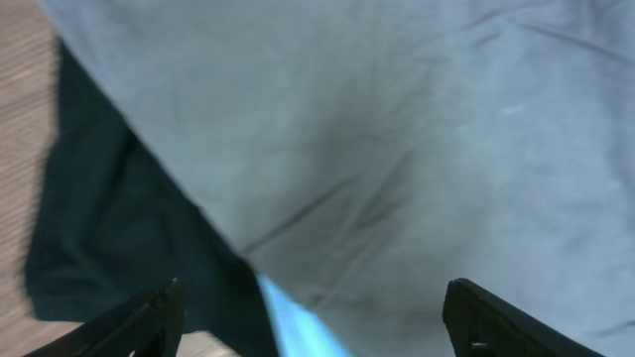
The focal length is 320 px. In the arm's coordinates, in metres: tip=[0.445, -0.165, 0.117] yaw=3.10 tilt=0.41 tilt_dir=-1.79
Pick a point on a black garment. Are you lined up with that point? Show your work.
Black garment: pixel (124, 237)
Where the gripper would land: (302, 233)
Gap right in the image: about -0.109 m
Gap up in the image: about -0.006 m
Image right, in the arm's axes = (cos(yaw), sin(yaw)) = (cos(3.10), sin(3.10)) = (-0.999, 0.042)
Image up, in the arm's axes = (-sin(yaw), cos(yaw)) = (-0.042, -0.999)
Move = gap right * image right + gap up * image up = -0.109 * (-0.999, 0.042) + (-0.006) * (-0.042, -0.999) = (0.109, 0.001) m
Goal = tip + move = (0.445, -0.165) + (0.109, 0.001) = (0.554, -0.164) m
Distance to move = sqrt(0.109^2 + 0.001^2) = 0.109 m
Lined up (within 0.02 m)? 0.109 >= 0.02, so no
